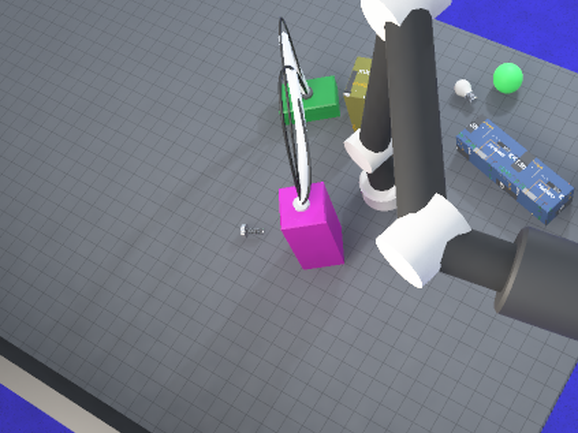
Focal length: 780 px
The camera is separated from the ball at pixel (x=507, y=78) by 43.7 inches.
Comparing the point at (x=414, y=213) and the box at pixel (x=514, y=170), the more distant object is the box at pixel (x=514, y=170).
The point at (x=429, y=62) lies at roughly 25.1 inches from the camera.
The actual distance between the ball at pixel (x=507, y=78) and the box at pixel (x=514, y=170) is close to 6.0 inches.
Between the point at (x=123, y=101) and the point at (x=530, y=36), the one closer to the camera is the point at (x=123, y=101).
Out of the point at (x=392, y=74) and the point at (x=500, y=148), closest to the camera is the point at (x=392, y=74).
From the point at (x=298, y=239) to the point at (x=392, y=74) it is 15.7 inches.
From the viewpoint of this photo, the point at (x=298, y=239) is 39.6 inches away.
